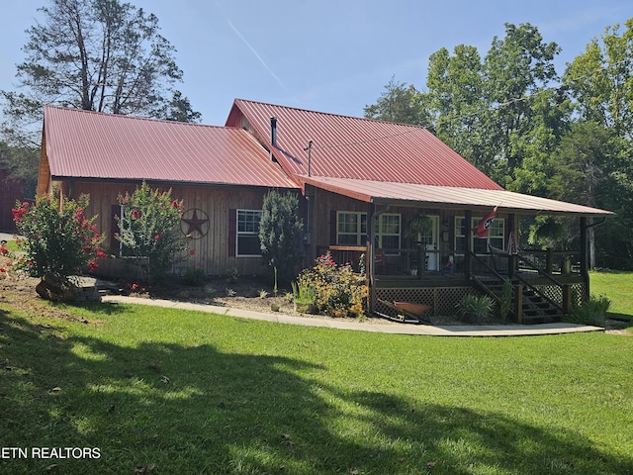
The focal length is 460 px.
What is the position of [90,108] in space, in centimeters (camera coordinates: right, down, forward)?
(-1518, -867, 3114)

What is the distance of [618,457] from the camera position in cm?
377

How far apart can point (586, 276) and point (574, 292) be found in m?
0.81

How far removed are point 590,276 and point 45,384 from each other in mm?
26429

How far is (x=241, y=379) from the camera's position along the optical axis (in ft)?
16.4

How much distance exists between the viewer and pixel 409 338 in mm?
8734

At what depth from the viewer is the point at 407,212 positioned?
1588cm

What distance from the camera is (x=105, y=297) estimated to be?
32.9ft

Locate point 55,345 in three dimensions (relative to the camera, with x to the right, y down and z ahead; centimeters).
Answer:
(-302, 126, 538)

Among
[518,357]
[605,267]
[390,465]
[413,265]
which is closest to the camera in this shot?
[390,465]

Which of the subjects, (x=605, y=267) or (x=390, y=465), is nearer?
(x=390, y=465)

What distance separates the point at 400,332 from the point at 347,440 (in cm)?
597

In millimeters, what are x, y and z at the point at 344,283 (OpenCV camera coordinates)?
(683, 1114, 11227)

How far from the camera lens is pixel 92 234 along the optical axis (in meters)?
9.23

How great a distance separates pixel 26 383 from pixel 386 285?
8.59m

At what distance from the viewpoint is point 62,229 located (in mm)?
8594

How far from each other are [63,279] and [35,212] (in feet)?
4.41

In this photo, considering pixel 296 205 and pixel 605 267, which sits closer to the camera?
pixel 296 205

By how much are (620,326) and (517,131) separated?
1157 inches

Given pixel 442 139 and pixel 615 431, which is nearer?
pixel 615 431

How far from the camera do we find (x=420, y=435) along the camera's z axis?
3834mm

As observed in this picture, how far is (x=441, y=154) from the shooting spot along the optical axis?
2055cm

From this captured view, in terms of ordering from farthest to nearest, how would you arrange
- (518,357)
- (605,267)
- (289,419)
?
(605,267), (518,357), (289,419)
